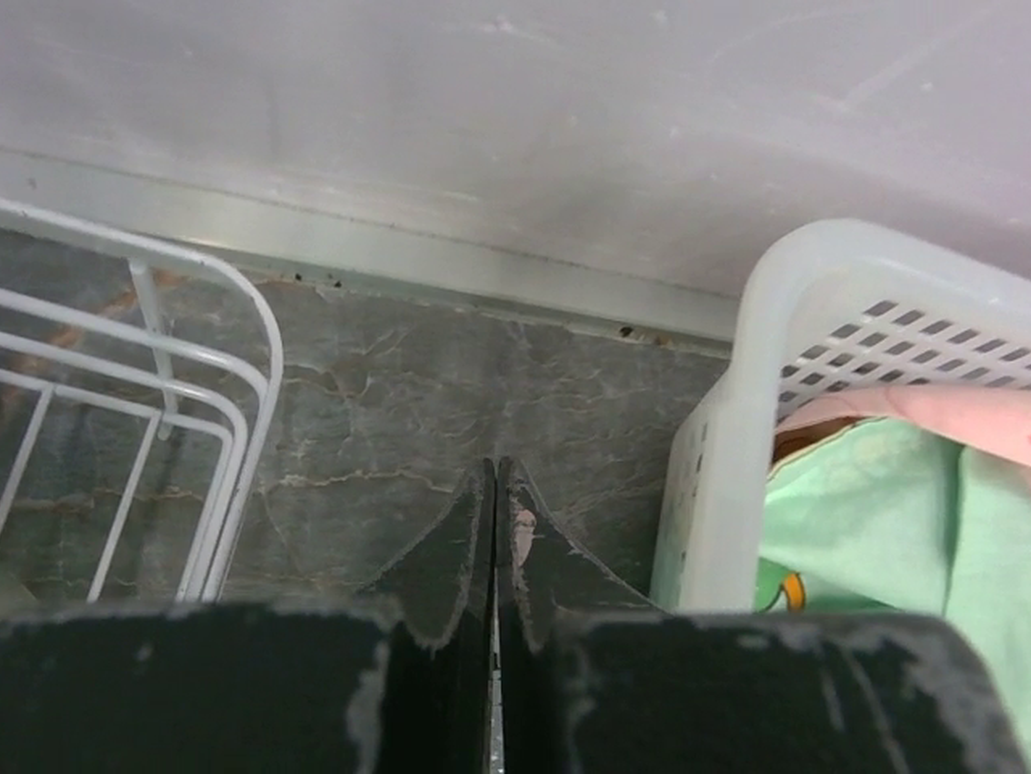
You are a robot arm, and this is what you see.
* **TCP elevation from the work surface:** 4 in
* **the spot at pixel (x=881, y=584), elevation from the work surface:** 2 in
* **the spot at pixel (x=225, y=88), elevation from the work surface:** 2 in
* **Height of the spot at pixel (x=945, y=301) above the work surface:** 4 in
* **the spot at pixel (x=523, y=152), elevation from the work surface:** 2 in
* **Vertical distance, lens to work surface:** 10 in
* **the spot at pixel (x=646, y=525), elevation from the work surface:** 0 in
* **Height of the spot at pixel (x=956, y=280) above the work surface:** 4 in
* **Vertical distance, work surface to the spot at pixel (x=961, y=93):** 5 in
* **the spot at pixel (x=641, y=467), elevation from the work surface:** 0 in
